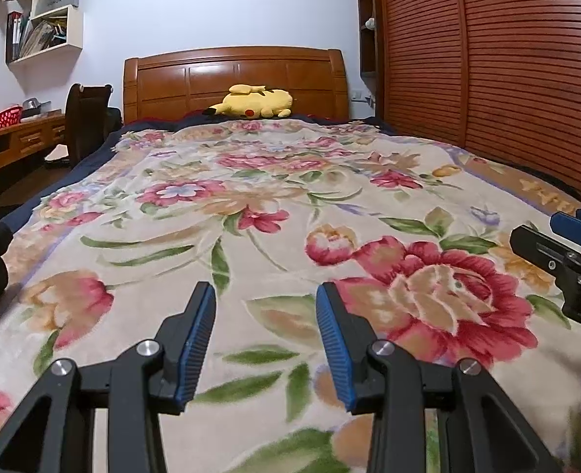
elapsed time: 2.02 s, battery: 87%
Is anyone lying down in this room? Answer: No, nobody is lying down here.
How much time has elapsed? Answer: The elapsed time is 2.02 s.
Depth estimate for the headboard at (231, 79), please. (Unit: millimeters) Answer: Approximately 1660mm.
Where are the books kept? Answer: The books are on a shelf on the wall at the upper left.
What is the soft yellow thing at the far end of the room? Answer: A plush toy
